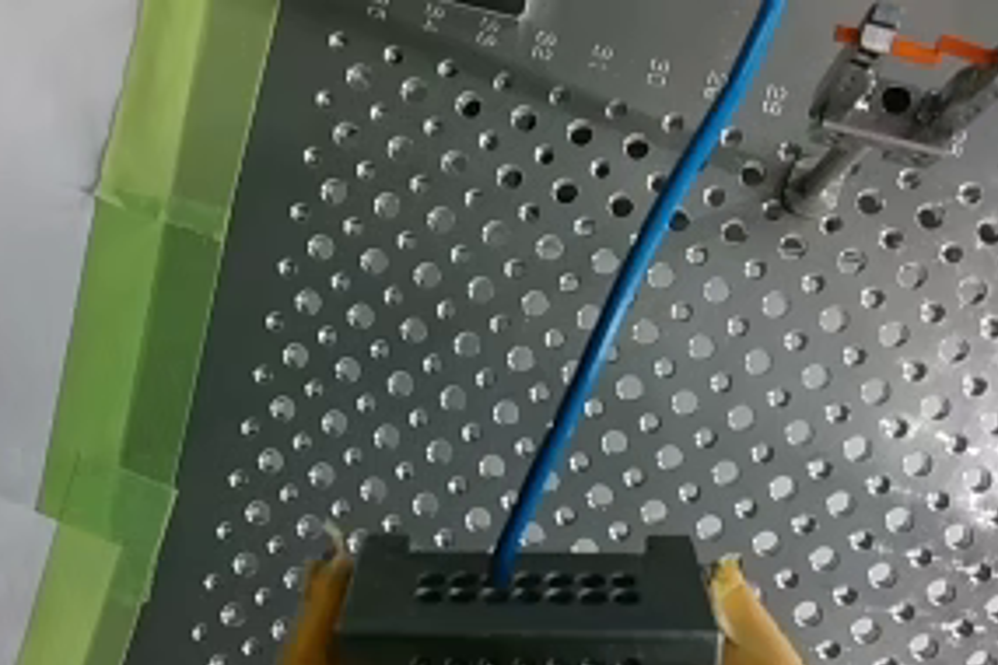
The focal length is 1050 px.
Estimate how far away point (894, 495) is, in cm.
36.2
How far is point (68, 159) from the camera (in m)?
0.39
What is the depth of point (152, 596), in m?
0.40
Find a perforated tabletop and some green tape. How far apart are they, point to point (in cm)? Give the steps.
Perforated tabletop: pixel (992, 526), depth ≈ 35.9 cm
Green tape: pixel (141, 264), depth ≈ 38.6 cm
Offset in the image plane ≈ 31.3 cm
Depth offset = 38.6 − 35.9 = 2.7 cm
Straight-line distance = √(offset in the image plane² + depth offset²) = √(31.3² + 2.7²) = 31.4 cm
